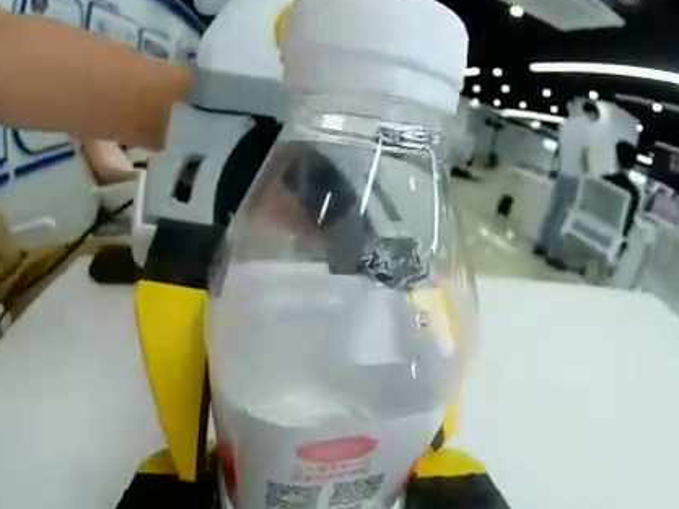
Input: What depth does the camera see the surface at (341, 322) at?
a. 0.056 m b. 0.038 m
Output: a.
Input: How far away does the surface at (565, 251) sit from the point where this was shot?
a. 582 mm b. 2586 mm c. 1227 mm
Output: b.
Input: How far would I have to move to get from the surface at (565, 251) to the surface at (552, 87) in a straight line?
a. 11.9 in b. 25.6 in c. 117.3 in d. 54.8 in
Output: c.
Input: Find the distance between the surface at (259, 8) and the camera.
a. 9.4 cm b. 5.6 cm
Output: a.
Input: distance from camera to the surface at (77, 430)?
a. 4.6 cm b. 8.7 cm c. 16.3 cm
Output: c.
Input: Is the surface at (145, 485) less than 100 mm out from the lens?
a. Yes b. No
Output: a.
